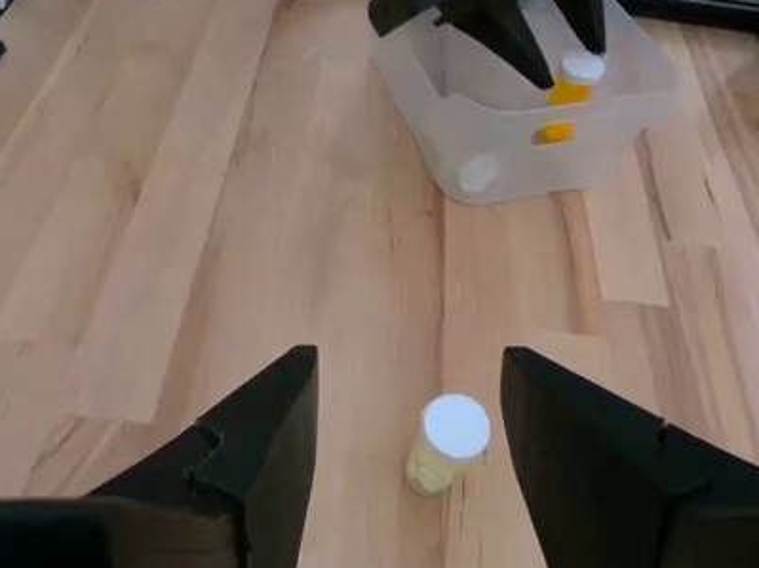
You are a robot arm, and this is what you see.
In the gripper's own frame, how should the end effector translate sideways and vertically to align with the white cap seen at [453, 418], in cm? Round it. It's 3 cm right and 9 cm down.
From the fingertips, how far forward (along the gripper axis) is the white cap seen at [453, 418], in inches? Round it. Roughly 4 in.
